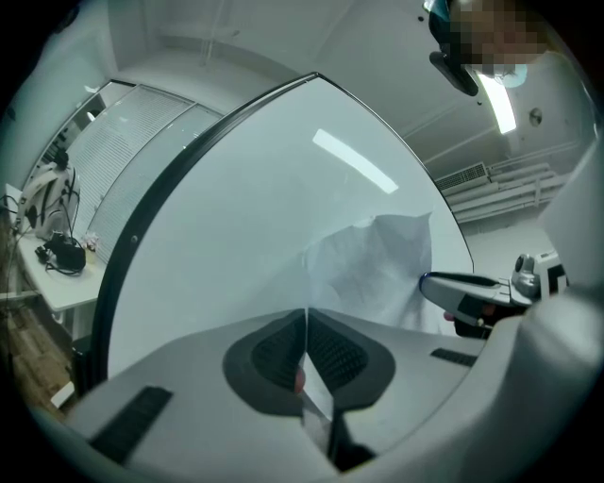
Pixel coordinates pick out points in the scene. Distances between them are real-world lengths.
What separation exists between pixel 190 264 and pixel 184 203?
0.05m

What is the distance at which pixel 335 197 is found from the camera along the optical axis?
0.14m

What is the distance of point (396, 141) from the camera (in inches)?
10.67

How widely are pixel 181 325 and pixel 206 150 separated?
139 millimetres

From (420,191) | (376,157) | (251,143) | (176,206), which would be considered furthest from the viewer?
(420,191)

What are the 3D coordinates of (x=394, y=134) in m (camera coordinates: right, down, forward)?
(0.235, -0.273, 0.278)

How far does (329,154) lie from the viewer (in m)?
0.15

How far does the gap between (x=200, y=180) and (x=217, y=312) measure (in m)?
0.10

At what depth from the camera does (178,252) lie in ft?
0.26

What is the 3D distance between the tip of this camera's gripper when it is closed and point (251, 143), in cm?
15.7

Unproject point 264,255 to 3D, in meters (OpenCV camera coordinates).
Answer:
(-0.028, 0.011, 0.102)

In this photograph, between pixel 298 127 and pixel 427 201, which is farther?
pixel 427 201

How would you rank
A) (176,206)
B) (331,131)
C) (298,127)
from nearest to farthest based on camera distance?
(176,206) → (298,127) → (331,131)

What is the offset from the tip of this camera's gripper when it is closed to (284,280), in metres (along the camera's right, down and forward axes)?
(-0.022, -0.023, -0.006)

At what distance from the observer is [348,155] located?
0.17 meters

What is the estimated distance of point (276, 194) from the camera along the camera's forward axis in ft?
0.38

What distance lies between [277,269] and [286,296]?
2.2 cm

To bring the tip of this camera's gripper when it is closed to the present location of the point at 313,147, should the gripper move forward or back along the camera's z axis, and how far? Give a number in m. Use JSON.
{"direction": "forward", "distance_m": 0.037}

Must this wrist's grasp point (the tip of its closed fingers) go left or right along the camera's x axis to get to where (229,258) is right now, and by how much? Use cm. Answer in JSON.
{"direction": "left", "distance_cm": 5.9}

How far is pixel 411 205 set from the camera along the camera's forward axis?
21.6cm

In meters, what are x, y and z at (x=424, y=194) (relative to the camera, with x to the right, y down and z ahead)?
(0.284, -0.106, 0.264)

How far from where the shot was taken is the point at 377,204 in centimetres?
17.0

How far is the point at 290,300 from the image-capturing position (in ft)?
0.34

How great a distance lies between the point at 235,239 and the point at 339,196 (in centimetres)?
10.9

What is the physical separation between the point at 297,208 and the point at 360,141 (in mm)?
176

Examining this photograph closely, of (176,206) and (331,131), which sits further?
(331,131)

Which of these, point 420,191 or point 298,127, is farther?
point 420,191
